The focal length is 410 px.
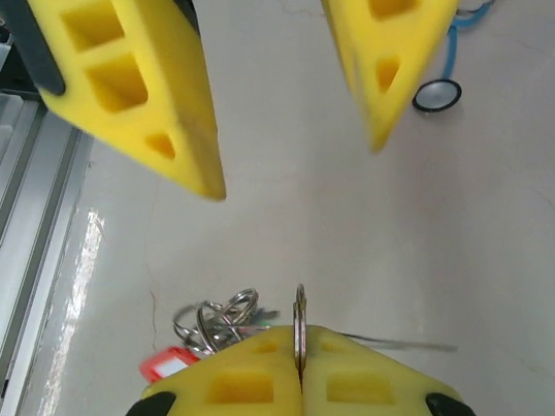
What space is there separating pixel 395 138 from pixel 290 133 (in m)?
0.099

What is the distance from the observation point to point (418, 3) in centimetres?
7.7

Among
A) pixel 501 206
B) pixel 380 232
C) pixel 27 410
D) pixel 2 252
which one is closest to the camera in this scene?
pixel 27 410

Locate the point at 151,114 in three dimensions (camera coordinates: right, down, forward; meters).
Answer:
(-0.025, -0.019, 0.081)

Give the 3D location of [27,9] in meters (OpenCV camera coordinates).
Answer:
(-0.048, -0.038, 0.079)

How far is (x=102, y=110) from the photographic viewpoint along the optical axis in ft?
0.269

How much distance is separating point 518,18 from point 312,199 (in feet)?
1.267

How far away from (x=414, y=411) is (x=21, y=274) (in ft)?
0.951

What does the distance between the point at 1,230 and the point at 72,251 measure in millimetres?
51

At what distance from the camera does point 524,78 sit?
43.6 centimetres

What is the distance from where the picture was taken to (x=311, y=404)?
61mm

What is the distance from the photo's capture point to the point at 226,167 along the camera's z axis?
33.2 cm

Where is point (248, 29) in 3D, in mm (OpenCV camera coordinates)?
(-29, -178, 403)

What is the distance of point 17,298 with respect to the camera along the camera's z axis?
269mm

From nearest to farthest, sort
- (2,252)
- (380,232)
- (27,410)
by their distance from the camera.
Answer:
1. (27,410)
2. (2,252)
3. (380,232)

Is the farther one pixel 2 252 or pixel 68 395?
pixel 2 252

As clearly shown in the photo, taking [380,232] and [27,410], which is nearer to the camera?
[27,410]

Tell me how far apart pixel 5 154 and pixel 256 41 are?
0.779 feet

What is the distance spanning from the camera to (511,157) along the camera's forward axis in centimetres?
38.3

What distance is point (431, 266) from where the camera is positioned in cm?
32.1

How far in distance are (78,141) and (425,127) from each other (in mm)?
306

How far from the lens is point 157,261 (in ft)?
0.957

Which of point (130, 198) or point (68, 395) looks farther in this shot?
point (130, 198)
